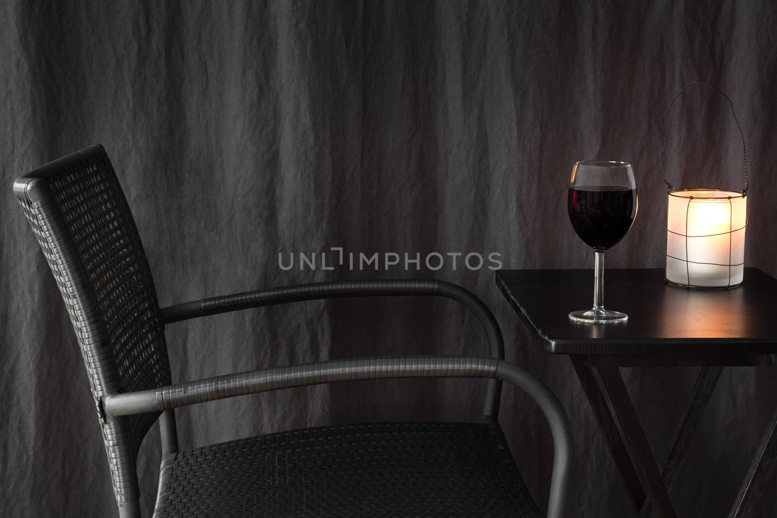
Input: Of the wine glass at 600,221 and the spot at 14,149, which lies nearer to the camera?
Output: The wine glass at 600,221 is in front.
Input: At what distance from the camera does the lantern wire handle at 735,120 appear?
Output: 1583 millimetres from the camera.
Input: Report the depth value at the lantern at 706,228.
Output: The camera is 1391 millimetres from the lantern at 706,228.
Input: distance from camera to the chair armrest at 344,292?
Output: Approximately 1439 millimetres.
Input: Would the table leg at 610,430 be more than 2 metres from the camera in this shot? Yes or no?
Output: no
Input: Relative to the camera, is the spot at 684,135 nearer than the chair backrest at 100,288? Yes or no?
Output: no
